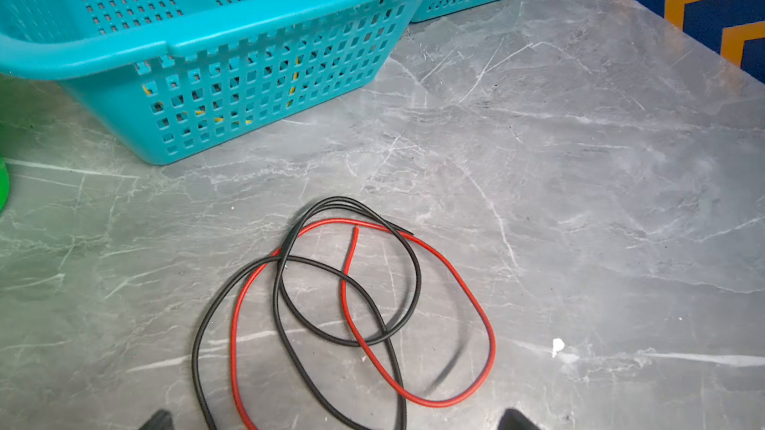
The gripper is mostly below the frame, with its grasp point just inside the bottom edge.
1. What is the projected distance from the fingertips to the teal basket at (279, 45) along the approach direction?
13.7 cm
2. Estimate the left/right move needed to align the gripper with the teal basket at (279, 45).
3.2 cm left
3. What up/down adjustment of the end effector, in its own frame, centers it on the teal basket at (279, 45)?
9.5 cm up
